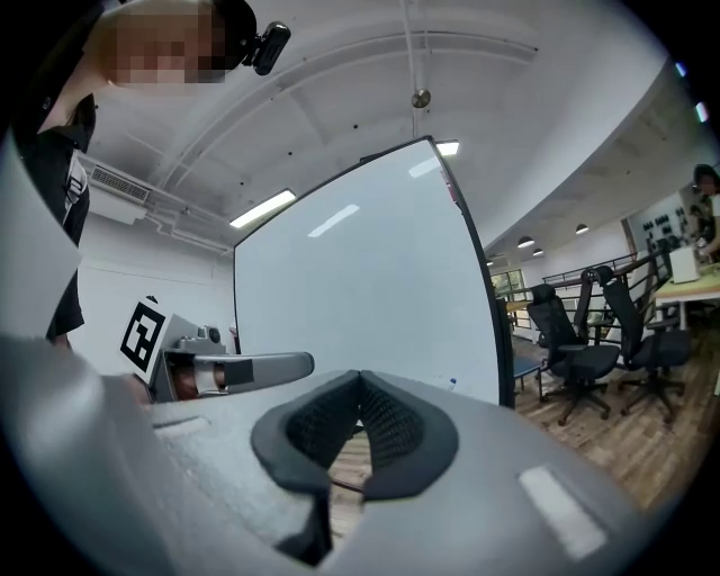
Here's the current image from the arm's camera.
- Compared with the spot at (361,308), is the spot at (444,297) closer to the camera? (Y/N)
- Y
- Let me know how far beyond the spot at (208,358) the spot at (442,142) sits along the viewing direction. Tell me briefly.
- 54.2 in.
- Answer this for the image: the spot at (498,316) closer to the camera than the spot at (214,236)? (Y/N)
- Y
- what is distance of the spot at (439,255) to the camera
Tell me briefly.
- Close to 16.9 in.
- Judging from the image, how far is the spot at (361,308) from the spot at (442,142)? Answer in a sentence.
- I'd say 87.1 in.
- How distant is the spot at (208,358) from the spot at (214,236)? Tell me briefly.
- Roughly 158.1 in.
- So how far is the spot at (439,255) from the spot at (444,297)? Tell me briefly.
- Best guess: 4.5 in.
